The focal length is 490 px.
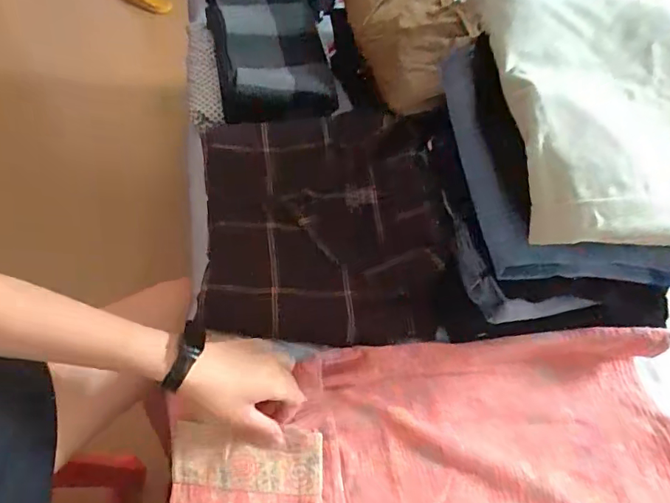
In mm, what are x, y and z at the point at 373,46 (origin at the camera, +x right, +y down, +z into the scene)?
(43, -259, 642)

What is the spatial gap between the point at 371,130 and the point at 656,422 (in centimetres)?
44.1

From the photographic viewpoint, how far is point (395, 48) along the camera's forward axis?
0.63 metres

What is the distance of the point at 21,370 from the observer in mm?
445

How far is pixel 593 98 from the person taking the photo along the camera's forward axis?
441mm

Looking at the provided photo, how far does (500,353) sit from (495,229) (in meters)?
0.15

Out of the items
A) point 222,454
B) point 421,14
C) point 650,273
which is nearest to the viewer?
point 222,454

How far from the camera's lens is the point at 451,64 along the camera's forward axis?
0.59m

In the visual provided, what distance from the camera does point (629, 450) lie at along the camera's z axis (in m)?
0.52

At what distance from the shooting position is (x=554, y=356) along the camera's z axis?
546 mm

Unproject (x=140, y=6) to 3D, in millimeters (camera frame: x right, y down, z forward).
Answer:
(-623, -774, 1508)

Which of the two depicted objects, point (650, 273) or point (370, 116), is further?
point (370, 116)

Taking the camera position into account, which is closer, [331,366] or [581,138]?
[581,138]

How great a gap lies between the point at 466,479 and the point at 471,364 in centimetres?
11.2

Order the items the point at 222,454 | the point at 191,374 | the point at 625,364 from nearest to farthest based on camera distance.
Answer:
the point at 191,374 < the point at 222,454 < the point at 625,364

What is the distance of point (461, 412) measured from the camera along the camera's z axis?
504 mm

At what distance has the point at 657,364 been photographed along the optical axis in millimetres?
582

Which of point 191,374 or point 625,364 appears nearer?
point 191,374

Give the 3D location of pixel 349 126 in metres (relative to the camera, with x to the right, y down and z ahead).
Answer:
(0.013, -0.160, 0.644)

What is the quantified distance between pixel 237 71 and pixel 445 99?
25.7cm

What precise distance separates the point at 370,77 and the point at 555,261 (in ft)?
1.12

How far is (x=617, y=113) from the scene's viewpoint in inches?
17.44

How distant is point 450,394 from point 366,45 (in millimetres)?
437
